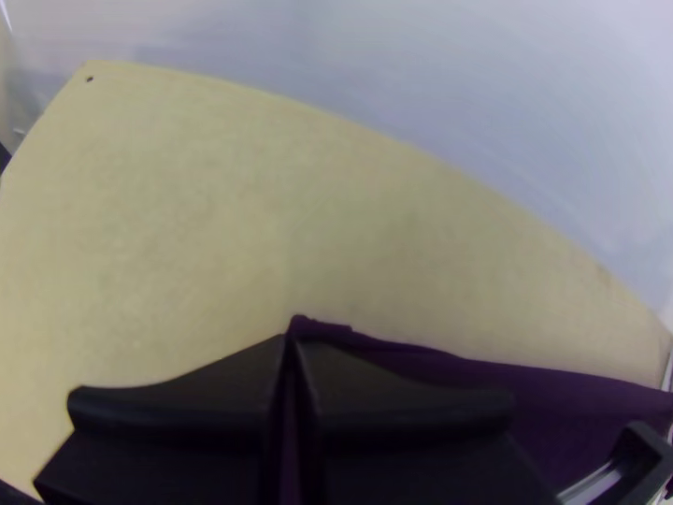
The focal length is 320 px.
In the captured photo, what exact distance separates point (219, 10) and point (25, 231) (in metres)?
0.292

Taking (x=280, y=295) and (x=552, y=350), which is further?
(x=552, y=350)

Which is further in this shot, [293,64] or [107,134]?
[293,64]

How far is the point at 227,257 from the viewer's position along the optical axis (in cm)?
17.4

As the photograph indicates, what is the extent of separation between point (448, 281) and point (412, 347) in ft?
0.178

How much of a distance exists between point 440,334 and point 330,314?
7.6 centimetres

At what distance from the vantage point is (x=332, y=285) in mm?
187

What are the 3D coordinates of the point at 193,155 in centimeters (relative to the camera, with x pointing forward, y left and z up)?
(18.9, 9.1, 6.4)

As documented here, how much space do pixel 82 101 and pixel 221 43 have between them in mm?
188

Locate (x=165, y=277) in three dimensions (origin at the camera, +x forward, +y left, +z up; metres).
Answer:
(0.160, 0.094, -0.014)

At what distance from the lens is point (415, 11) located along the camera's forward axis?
0.768 ft

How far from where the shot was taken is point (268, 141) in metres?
0.208

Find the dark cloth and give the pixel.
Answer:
(573, 396)

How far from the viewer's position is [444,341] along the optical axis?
197 mm

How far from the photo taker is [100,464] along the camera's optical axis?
2.8 cm

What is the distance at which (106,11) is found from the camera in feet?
0.805

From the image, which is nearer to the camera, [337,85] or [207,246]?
[207,246]

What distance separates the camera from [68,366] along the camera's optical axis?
0.409ft
